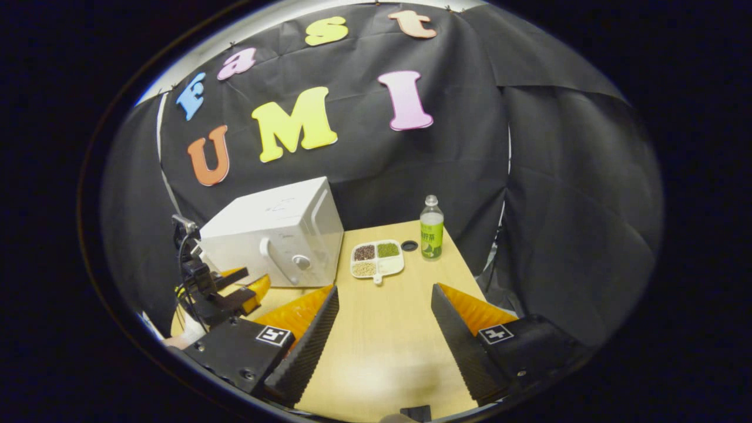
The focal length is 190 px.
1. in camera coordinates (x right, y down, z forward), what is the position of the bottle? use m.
0.140, 0.057, 0.470
